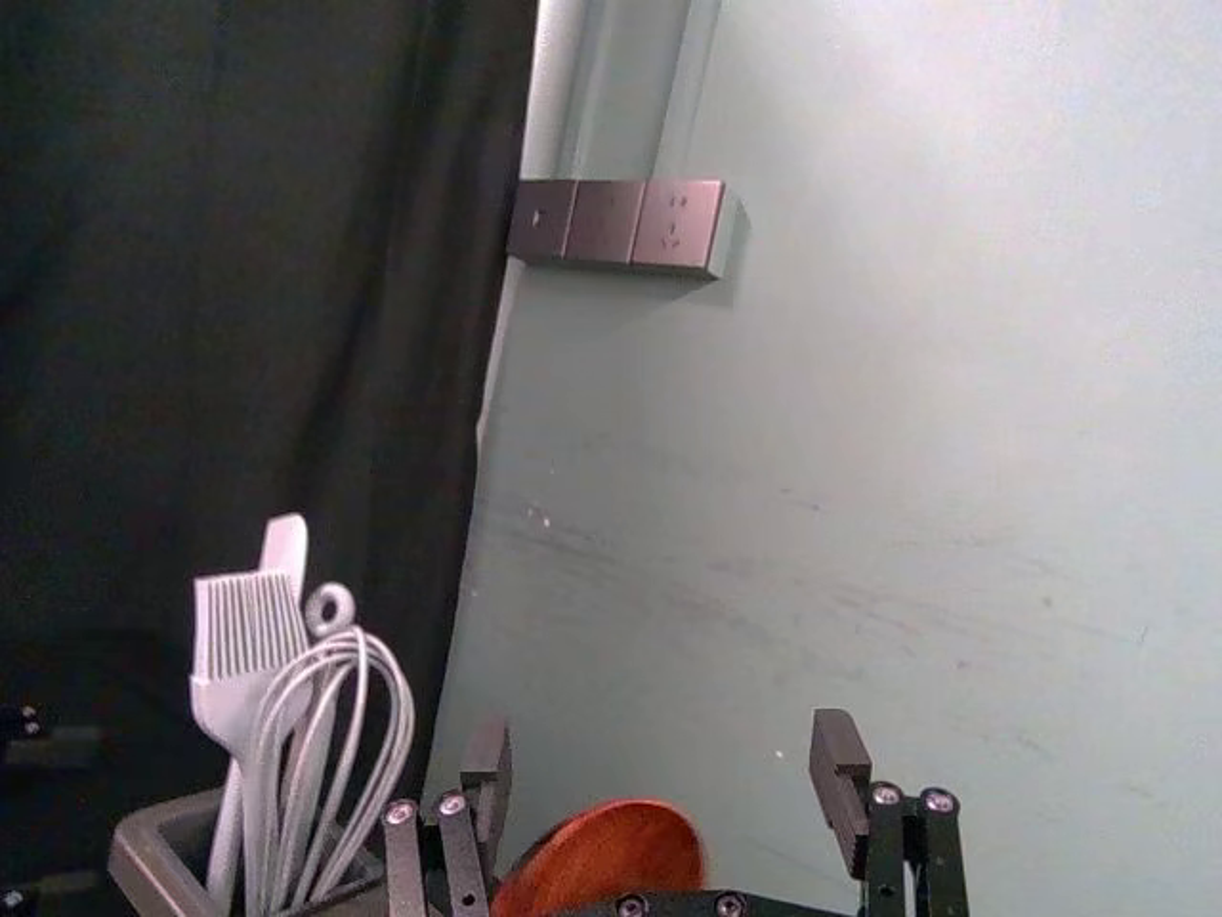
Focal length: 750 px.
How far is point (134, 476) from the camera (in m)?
0.72
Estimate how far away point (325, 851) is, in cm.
25.3
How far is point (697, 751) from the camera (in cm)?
74.4
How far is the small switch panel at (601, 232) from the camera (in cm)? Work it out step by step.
Real size ≈ 8.7 cm
Opposite edges: (596, 264), (612, 180)
Size in the image = √((612 - 596)² + (264 - 180)²) = 86 px
Depth = focal length · real size / size in the image = 750 · 8.7 / 86 = 75.9 cm
